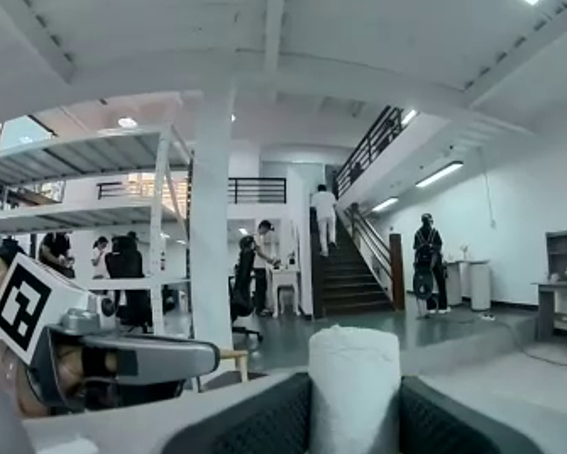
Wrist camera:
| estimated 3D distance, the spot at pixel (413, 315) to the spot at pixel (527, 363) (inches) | 66 |
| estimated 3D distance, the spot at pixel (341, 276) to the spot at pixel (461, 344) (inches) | 102 |
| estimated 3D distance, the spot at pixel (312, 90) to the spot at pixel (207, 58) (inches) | 38 |
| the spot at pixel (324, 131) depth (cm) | 637 |
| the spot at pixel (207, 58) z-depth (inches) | 84 |
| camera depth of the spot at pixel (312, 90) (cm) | 221 |
